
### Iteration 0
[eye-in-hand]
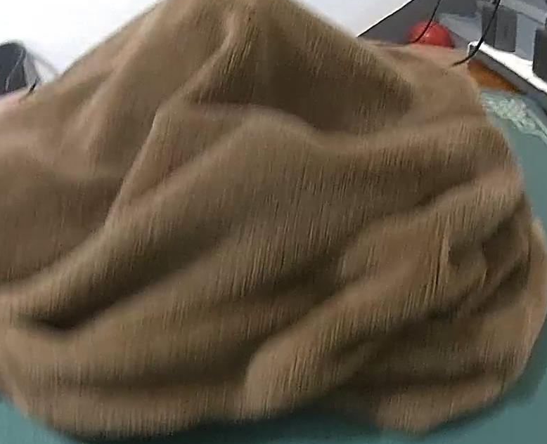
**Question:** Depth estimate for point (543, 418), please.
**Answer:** approximately 0.17 m

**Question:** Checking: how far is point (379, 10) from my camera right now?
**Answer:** approximately 1.75 m

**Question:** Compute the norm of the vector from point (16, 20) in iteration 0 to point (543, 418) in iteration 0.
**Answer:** approximately 2.15 m


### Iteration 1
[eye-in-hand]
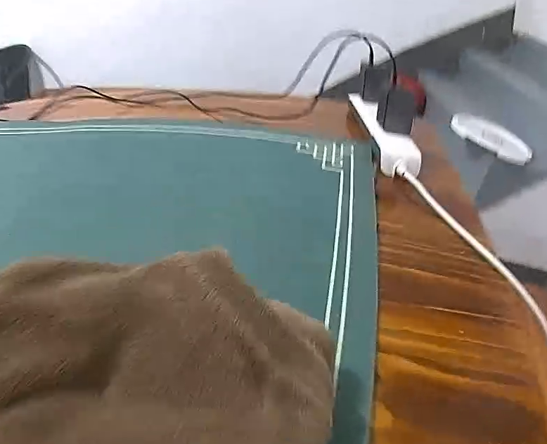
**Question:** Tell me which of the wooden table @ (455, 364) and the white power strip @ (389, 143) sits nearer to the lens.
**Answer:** the wooden table

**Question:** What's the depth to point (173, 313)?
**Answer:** approximately 0.20 m

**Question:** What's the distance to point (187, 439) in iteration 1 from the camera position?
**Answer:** approximately 0.15 m

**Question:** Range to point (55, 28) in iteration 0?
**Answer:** approximately 1.65 m

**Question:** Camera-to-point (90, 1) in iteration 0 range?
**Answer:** approximately 1.60 m

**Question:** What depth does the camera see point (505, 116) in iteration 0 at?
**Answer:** approximately 0.46 m

